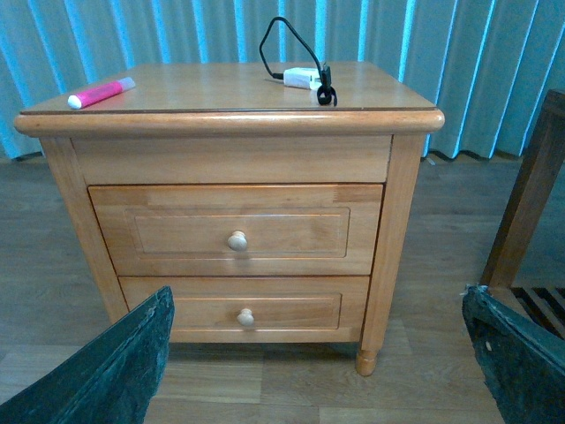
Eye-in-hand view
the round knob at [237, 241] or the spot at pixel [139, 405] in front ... The spot at pixel [139, 405].
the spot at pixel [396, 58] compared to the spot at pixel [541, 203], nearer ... The spot at pixel [541, 203].
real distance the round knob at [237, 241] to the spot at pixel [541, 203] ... 58.3 centimetres.
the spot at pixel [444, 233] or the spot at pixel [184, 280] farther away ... The spot at pixel [444, 233].
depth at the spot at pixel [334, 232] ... 46.8 centimetres.
